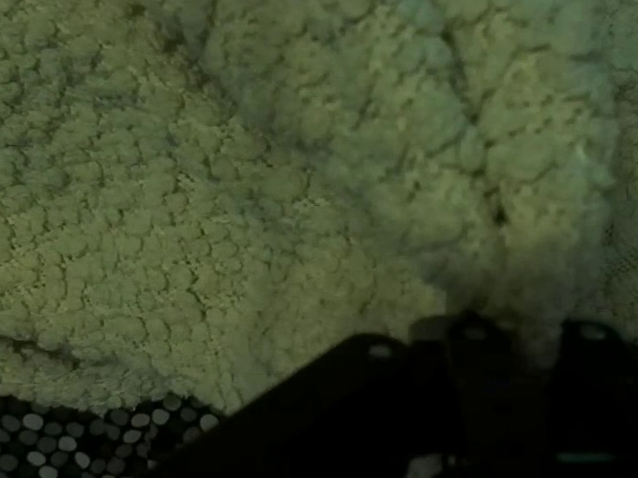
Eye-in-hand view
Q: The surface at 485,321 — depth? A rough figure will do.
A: 0.13 metres
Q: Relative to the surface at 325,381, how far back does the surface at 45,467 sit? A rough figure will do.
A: 0.37 metres
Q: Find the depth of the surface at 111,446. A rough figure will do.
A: 0.48 metres
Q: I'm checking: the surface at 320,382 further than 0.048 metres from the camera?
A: Yep
